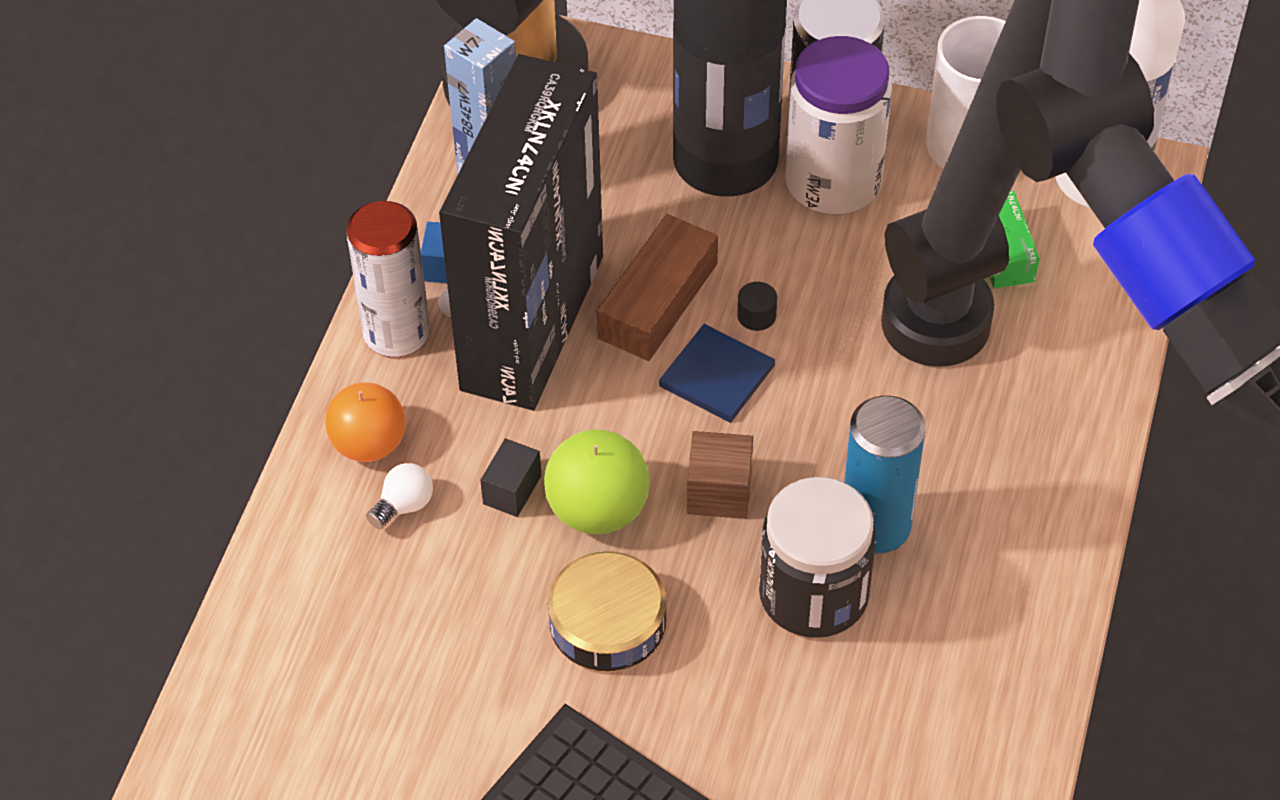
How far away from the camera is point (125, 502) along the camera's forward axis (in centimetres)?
294.4

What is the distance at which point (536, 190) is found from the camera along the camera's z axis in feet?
5.828

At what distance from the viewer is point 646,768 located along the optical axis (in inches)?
68.16

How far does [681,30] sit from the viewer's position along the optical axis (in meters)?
1.929

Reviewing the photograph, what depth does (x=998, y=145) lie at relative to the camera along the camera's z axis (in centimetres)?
170.3

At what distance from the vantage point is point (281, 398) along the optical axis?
3.031 metres

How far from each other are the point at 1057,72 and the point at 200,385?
1752 millimetres

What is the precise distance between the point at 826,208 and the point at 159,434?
48.42 inches

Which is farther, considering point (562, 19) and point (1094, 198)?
point (562, 19)

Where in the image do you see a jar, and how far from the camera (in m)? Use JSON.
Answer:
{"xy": [838, 124], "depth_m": 1.948}

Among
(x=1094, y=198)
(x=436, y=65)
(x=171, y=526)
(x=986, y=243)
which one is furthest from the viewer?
(x=436, y=65)

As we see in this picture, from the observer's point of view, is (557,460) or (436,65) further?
(436,65)

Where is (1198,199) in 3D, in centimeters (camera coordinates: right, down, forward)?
(33.1, -11.9, 148.1)

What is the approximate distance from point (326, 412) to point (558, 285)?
20.0 cm

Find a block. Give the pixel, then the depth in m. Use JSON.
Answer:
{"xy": [511, 477], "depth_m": 1.851}

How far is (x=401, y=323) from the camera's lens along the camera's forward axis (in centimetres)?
192.3

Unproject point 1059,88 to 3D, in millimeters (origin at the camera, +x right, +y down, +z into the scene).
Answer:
(249, -185, 1485)

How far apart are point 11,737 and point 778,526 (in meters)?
1.320

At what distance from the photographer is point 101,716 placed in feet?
9.108
